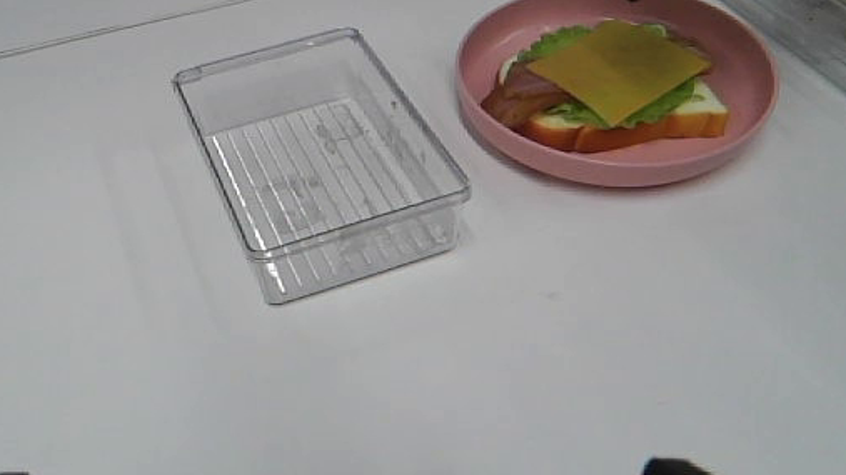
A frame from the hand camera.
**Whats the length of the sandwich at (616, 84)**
0.146 m

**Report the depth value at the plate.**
0.562 m

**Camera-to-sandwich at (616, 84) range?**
0.536 m

